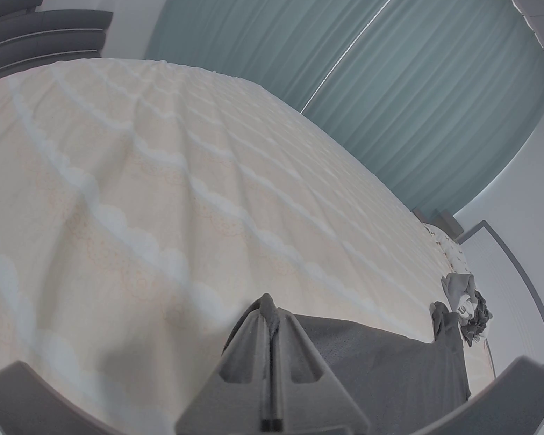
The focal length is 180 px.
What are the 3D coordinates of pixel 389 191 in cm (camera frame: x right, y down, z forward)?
(72.2, -15.8, 100.1)

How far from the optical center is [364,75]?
99.7 cm

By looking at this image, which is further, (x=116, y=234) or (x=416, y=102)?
(x=416, y=102)

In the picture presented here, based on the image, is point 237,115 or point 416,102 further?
point 416,102

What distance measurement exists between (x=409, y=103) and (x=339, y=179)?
123.7 centimetres

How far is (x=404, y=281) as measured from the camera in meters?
0.28

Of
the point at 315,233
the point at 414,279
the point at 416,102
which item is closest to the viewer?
the point at 315,233

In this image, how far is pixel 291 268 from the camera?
0.16 meters

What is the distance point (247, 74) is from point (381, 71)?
994 mm

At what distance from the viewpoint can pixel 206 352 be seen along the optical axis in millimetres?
80

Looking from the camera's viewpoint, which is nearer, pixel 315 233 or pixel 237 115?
pixel 315 233

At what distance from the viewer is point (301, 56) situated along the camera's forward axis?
103.5 cm

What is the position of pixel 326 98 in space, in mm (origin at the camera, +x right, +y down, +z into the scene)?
(401, -875, 1169)

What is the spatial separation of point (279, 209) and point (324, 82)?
1.37 meters

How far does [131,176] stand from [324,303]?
0.20 m

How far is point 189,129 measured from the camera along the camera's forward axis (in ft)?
0.69

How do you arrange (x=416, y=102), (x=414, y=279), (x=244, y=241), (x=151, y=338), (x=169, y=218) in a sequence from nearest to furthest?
(x=151, y=338), (x=169, y=218), (x=244, y=241), (x=414, y=279), (x=416, y=102)

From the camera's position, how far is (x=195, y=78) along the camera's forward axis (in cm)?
40.2

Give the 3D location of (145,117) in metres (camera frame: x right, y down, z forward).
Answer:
(-0.154, -0.124, 0.179)

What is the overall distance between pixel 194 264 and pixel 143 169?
0.312 feet

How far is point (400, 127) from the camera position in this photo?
1115mm

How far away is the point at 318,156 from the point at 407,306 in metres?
0.41

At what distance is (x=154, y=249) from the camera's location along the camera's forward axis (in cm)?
9.9
